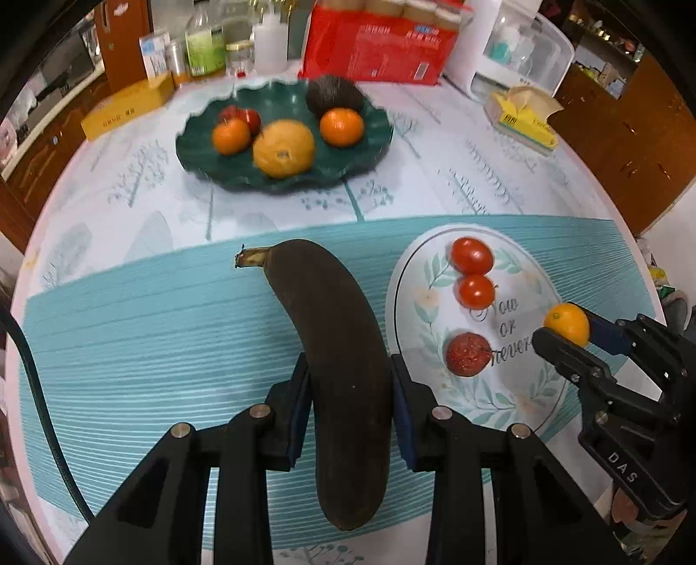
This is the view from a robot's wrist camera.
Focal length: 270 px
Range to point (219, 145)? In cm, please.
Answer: roughly 21.3 cm
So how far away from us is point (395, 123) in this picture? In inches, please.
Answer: roughly 12.0 in
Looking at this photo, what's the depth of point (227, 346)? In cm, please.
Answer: roughly 16.3 cm
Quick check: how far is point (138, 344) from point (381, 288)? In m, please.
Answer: roughly 0.189 m
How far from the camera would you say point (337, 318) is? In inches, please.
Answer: roughly 4.1 in
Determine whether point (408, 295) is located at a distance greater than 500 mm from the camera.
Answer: no
